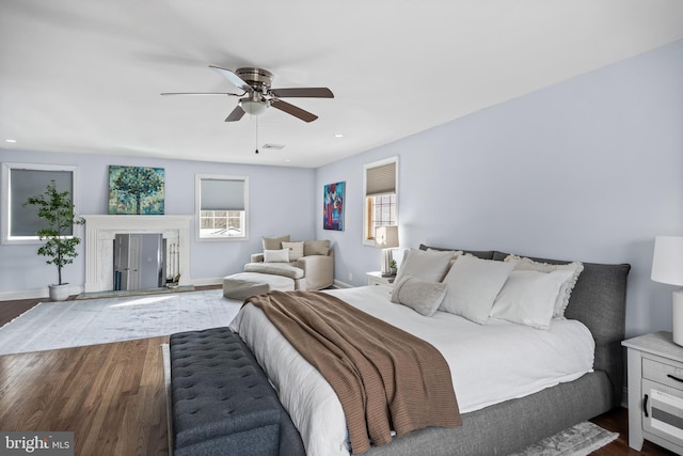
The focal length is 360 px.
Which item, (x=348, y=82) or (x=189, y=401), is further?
(x=348, y=82)

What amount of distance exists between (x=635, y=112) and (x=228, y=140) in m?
4.55

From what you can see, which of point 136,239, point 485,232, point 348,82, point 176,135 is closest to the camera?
point 348,82

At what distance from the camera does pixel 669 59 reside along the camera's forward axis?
2357 millimetres

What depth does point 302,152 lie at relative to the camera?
6047 mm

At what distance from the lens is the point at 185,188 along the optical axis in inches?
275

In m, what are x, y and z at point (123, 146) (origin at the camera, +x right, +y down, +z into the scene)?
(-3.35, -1.25, 5.57)

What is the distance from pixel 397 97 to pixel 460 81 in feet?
1.95

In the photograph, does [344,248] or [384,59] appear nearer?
[384,59]

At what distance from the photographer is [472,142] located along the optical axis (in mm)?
3855

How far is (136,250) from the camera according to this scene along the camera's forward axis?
6.58m

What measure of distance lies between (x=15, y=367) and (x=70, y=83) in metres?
2.55

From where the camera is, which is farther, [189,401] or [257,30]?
[257,30]

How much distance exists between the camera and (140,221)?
655 centimetres

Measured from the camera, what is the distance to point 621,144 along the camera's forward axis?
102 inches

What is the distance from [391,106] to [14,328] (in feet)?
16.7

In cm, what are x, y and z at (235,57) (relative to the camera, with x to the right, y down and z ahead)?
(-75, -120, 255)

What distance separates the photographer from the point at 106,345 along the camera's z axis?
3.83 meters

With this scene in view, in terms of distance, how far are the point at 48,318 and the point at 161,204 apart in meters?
2.65

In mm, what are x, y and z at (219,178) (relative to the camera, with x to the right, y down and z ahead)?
(-2446, -983, 7262)

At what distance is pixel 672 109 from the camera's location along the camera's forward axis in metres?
2.34

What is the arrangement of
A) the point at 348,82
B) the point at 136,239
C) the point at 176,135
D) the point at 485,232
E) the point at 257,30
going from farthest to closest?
1. the point at 136,239
2. the point at 176,135
3. the point at 485,232
4. the point at 348,82
5. the point at 257,30

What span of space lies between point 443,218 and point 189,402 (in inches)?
128
